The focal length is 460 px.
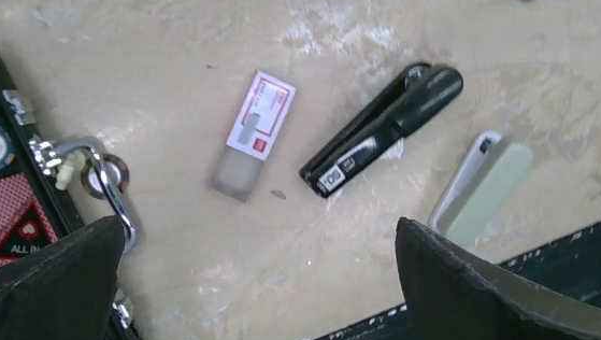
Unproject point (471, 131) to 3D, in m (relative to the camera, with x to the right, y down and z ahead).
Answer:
(0.158, -0.036, 0.432)

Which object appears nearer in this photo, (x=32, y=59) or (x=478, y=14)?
(x=32, y=59)

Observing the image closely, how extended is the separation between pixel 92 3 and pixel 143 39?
4.9 centimetres

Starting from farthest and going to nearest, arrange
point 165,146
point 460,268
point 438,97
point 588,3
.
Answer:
point 588,3
point 165,146
point 438,97
point 460,268

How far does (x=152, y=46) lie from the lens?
0.38 metres

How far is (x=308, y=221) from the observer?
42.1 cm

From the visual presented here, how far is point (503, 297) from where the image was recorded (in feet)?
0.28

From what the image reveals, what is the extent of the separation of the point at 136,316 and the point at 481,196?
0.32 metres

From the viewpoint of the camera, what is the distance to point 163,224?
1.323ft

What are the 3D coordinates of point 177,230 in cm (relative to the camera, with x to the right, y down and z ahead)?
(-10.8, 5.3, 40.6)

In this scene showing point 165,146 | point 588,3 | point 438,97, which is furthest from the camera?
point 588,3

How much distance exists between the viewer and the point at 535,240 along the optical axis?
17.97 inches

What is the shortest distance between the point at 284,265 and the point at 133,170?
0.16m

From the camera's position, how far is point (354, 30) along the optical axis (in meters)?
0.40

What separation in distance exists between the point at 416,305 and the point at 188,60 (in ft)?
1.04

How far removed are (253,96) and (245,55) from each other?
0.04m

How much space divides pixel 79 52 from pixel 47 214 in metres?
0.14

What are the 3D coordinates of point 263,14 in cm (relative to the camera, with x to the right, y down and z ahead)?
(-3.2, -13.4, 39.0)

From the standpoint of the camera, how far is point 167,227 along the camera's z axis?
0.40 metres

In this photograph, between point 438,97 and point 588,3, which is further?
point 588,3

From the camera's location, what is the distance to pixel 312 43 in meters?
0.40

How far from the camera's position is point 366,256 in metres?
0.43
